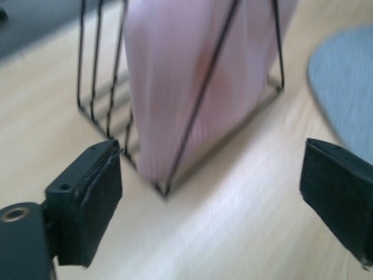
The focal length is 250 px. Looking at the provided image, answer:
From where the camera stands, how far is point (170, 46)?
5.16 inches

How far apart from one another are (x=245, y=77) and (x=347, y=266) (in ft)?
0.56

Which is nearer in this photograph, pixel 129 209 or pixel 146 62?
pixel 146 62

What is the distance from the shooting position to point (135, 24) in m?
0.13

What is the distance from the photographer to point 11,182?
0.25 metres

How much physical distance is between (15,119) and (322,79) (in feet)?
1.20

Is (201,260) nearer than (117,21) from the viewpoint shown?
Yes

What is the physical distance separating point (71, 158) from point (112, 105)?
0.251ft

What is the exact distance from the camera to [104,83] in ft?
1.06

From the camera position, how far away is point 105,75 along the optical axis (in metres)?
0.33

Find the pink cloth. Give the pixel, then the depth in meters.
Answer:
(188, 75), 0.146 meters

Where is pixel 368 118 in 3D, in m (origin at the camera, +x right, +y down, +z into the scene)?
(0.194, -0.023, 0.269)

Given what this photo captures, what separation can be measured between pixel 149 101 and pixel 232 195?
0.405 feet

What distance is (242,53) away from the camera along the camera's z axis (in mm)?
172

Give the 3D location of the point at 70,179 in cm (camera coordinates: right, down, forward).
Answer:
(-3.1, 1.1, 6.8)

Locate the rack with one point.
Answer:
(79,57)

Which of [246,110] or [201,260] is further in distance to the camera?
[246,110]

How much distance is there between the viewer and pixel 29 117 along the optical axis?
29.7 centimetres

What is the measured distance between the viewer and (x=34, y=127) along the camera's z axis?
0.947 feet
